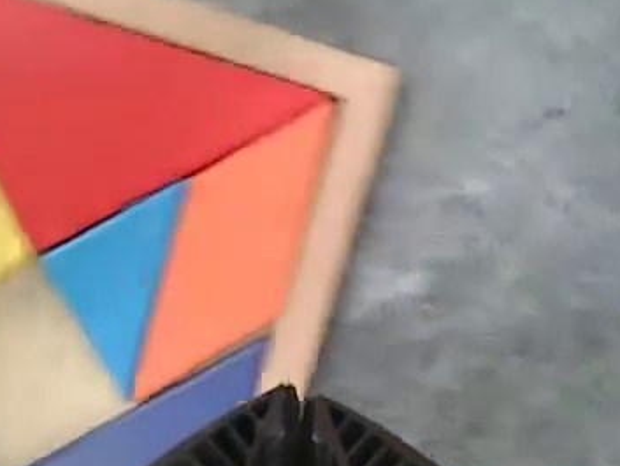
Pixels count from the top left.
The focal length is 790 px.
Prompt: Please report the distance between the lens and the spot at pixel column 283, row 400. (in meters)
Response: It's 0.125 meters away.

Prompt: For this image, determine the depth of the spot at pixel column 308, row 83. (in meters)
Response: I'd say 0.173 meters.

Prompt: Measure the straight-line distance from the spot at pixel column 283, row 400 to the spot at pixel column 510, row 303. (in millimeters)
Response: approx 74 millimeters

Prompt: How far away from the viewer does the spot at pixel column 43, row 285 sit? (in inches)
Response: 6.6 inches.

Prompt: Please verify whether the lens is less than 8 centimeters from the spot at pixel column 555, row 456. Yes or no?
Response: no

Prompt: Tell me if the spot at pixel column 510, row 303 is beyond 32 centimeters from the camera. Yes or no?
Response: no

